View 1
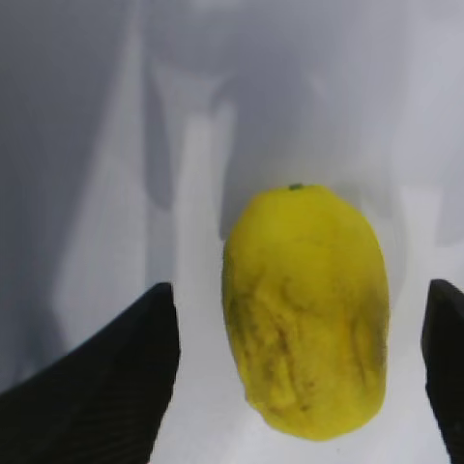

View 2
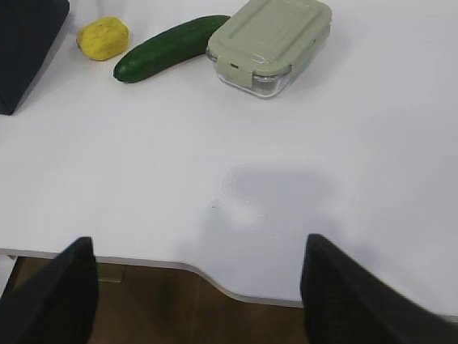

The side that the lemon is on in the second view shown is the left.
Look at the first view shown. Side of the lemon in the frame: right.
